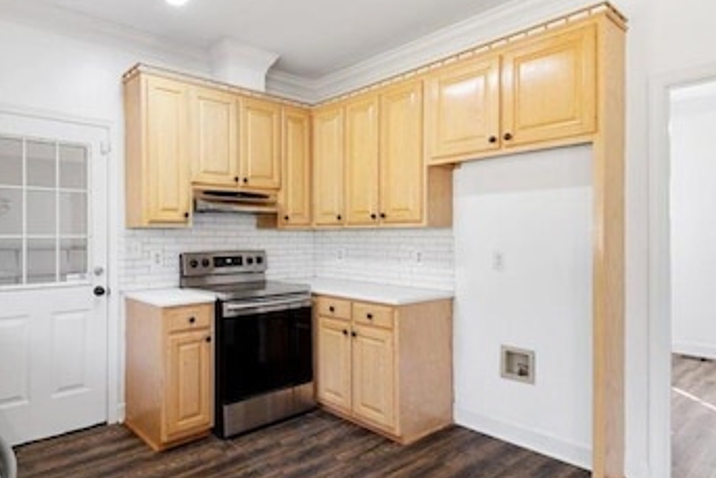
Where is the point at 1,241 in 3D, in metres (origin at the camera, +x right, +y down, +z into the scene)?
(-2.19, 0.01, 2.74)

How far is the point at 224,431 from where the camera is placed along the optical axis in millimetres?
3044

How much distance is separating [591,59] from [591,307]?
1312mm

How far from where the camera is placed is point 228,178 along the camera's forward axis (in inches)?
140

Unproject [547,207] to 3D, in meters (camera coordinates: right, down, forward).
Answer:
(1.08, -0.18, 3.17)

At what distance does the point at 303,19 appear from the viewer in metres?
3.37

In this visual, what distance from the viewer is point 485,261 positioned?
136 inches

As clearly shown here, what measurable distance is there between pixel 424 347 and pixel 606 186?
1423 millimetres

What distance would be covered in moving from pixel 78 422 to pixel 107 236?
1243 millimetres

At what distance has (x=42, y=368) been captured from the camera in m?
2.87

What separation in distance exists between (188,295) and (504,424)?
2188 mm

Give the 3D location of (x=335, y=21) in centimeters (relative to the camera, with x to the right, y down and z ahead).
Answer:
(-20, -148, 345)

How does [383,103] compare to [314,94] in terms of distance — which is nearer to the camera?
[383,103]

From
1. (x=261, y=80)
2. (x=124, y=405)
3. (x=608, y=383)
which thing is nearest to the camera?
(x=608, y=383)

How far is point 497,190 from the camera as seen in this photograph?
3.39m

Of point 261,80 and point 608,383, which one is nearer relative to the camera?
point 608,383

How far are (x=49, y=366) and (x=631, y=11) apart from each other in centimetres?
394

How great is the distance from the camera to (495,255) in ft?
11.2

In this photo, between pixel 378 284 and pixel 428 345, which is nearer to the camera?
pixel 428 345

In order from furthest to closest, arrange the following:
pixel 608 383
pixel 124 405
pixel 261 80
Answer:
pixel 261 80
pixel 124 405
pixel 608 383

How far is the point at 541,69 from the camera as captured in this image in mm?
2868

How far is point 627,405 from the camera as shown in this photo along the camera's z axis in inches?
113

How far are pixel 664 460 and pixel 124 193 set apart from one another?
3.54 meters
